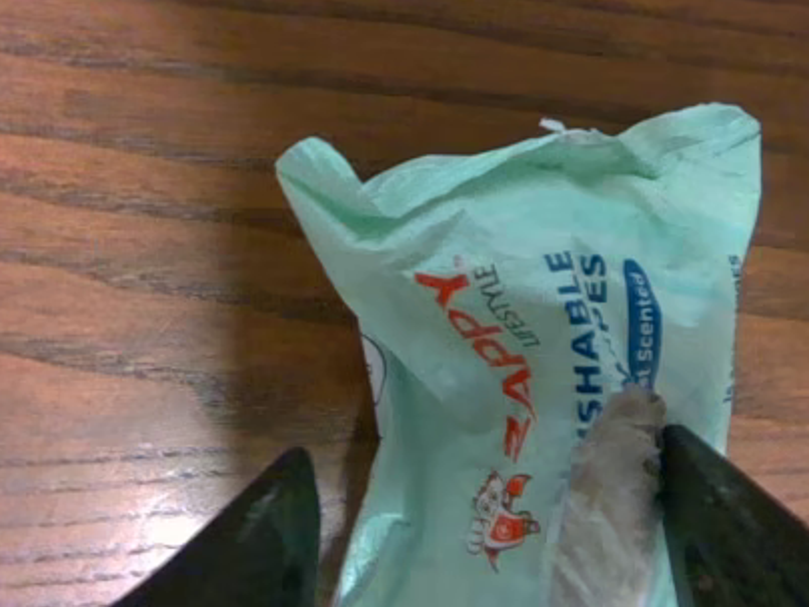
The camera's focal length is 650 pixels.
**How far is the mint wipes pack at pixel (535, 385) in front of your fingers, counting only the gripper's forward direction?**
0.7 cm

